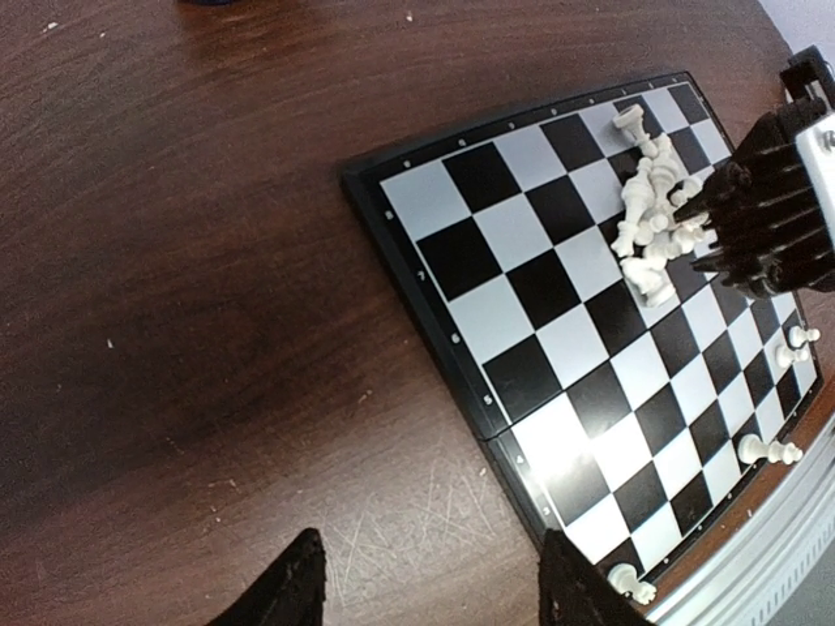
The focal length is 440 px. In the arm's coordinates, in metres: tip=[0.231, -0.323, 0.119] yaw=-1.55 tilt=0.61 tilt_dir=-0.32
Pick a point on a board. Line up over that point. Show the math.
Board: at (609, 407)
Going straight down, the gripper lands at: (380, 471)
Offset right in the picture ≈ 0.114 m
Offset up in the picture ≈ 0.030 m
Picture right, in the arm's axes = (cos(yaw), sin(yaw)) = (cos(-1.55), sin(-1.55)) = (0.021, -1.000)
Picture up, in the arm's axes = (-sin(yaw), cos(yaw)) = (1.000, 0.021)
Move = offset right × picture right + offset up × picture up = 0.114 × (0.021, -1.000) + 0.030 × (1.000, 0.021) = (0.032, -0.113) m
Target = tip + move = (0.231, -0.323) + (0.032, -0.113) = (0.263, -0.436) m
Length of the move = √(0.032² + (-0.113)²) = 0.117 m
Already lined up (within 0.02 m)? 0.117 ≥ 0.02, so no
